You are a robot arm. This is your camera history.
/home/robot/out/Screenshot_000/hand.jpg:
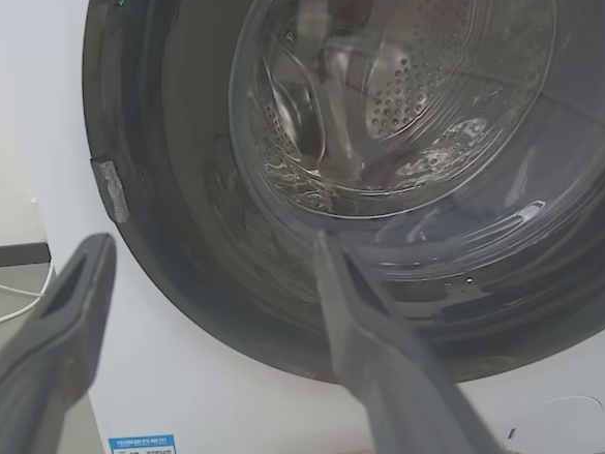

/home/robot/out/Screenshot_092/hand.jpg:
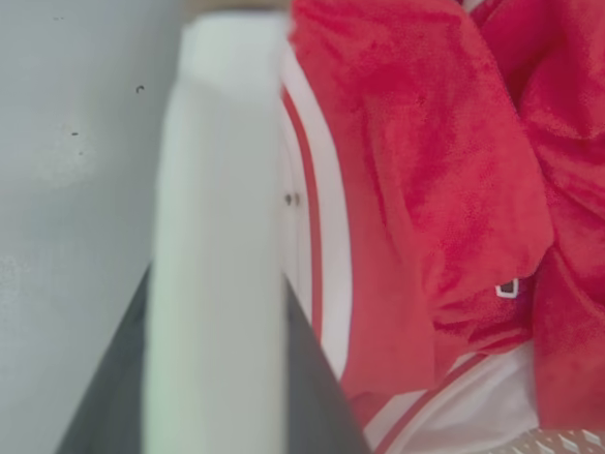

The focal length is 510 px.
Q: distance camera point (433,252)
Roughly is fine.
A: 8 inches
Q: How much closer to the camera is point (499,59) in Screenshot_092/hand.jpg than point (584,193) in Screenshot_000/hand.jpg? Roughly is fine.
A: 10 inches
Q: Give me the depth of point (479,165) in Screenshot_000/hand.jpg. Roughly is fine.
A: 19 inches
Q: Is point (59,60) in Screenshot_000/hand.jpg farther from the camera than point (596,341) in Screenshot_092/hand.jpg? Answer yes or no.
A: yes
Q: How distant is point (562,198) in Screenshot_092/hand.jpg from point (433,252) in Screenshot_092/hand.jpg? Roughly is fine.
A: 2 inches
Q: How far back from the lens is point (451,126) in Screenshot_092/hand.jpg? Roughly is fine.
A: 7 inches
